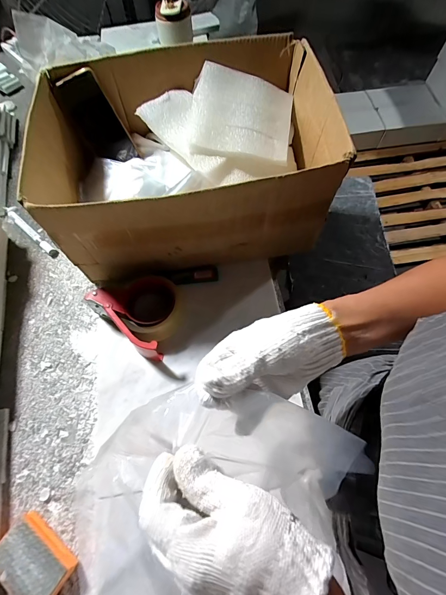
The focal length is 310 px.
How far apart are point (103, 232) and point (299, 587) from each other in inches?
16.23

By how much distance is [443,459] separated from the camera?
0.201 m

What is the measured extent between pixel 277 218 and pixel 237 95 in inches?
9.71

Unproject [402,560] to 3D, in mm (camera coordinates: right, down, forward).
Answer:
(117, 171, 203)

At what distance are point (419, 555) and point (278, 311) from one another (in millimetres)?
379

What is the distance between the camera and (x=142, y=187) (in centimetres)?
51.4

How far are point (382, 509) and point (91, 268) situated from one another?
1.584 ft

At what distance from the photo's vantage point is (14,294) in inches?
22.70

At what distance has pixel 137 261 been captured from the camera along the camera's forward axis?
20.04 inches

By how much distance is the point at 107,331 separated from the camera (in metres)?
0.529

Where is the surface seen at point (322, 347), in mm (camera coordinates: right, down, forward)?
(87, 44, 271)

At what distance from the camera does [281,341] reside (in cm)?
25.5

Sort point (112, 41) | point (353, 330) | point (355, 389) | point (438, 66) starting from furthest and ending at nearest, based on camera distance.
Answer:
point (438, 66) → point (112, 41) → point (355, 389) → point (353, 330)

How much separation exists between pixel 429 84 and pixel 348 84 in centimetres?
54.7

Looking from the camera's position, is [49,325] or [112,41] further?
[112,41]

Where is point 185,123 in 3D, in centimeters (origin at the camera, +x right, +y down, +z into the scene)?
(-6.4, -29.6, 52.8)

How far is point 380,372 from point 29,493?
1.645 feet

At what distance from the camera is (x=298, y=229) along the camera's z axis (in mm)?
491

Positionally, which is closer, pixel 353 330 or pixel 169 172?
pixel 353 330

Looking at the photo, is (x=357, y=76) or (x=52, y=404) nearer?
(x=52, y=404)

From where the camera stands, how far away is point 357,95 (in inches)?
56.49

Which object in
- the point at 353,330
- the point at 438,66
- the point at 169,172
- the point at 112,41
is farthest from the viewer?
the point at 438,66

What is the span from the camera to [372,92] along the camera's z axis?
145.9cm
